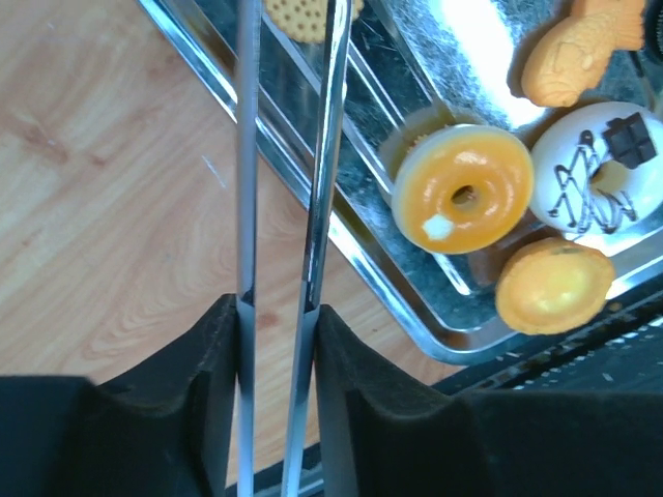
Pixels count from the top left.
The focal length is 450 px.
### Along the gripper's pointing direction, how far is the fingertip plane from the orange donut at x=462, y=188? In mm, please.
92 mm

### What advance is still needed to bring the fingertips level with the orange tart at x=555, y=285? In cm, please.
6.6 cm

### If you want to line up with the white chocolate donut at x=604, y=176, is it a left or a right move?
right

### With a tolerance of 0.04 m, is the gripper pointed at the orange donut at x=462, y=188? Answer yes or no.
no

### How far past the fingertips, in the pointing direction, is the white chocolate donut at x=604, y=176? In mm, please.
94 mm

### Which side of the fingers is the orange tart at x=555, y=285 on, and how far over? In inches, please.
right 6.0 in

